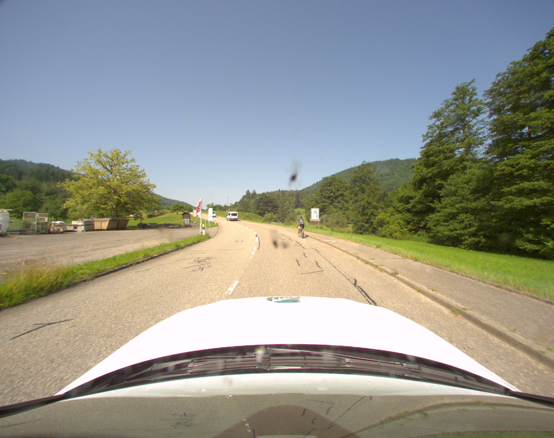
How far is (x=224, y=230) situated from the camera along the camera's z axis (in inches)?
1078

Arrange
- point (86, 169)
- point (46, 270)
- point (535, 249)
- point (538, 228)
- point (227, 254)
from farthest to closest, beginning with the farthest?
point (86, 169) → point (535, 249) → point (538, 228) → point (227, 254) → point (46, 270)

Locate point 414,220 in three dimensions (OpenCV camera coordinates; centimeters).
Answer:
(2249, 38, 3496)

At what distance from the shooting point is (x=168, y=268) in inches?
270

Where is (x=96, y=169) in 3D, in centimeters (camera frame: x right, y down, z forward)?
(-2408, -616, 2702)

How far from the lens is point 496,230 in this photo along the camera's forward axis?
2219 centimetres

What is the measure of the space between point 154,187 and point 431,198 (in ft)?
135

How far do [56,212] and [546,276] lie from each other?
11925 cm

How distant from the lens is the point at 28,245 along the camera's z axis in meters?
11.8

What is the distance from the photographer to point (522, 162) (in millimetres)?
16355

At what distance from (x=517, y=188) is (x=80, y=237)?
35.4 m

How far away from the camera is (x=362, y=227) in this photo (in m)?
46.8

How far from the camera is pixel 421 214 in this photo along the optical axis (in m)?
34.9

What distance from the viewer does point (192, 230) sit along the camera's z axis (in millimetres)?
28966

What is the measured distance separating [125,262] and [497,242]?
32.6 meters

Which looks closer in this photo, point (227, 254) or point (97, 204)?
point (227, 254)

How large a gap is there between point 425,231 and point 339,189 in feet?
137

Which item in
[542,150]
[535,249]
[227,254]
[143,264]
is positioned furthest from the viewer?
[535,249]

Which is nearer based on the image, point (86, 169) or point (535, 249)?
point (535, 249)

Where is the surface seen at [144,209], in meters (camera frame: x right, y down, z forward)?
(-20.46, -1.24, 31.10)

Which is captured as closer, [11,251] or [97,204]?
[11,251]

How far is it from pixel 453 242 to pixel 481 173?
810 cm

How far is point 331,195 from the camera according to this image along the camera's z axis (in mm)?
72969
